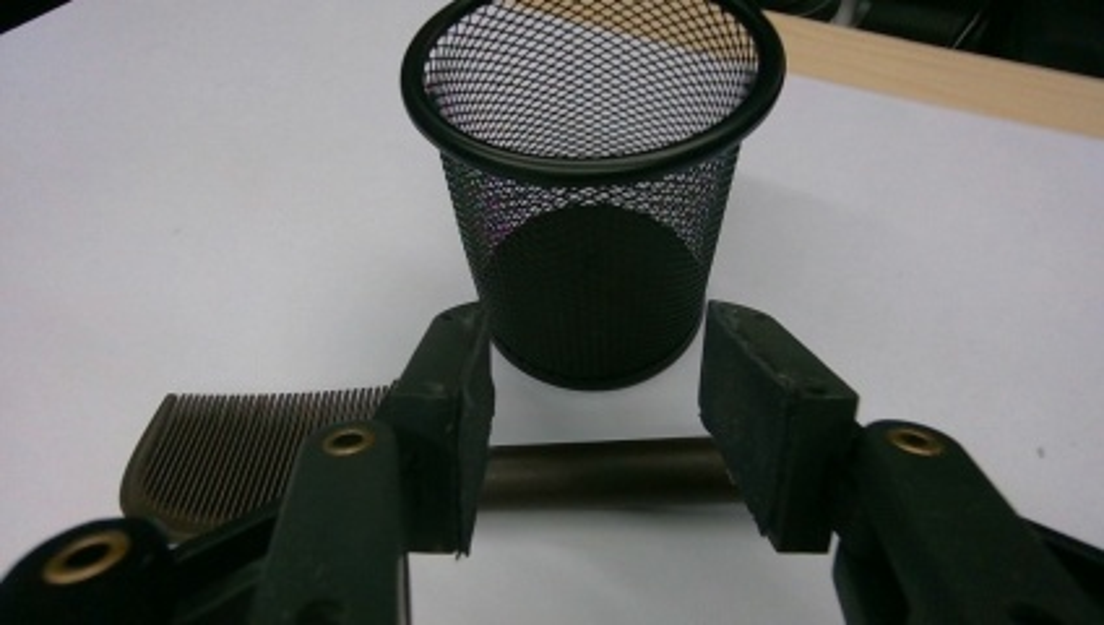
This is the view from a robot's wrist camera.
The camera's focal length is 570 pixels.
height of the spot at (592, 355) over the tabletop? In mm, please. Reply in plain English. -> It's 17 millimeters up.
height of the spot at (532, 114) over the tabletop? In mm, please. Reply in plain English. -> It's 61 millimeters up.
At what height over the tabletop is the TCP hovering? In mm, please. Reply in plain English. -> I'd estimate 75 millimeters.
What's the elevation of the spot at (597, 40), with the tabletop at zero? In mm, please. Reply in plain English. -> Its height is 80 millimeters.
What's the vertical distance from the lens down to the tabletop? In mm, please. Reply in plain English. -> It's 171 millimeters up.
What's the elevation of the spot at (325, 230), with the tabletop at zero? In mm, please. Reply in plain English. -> Its height is 0 millimeters.
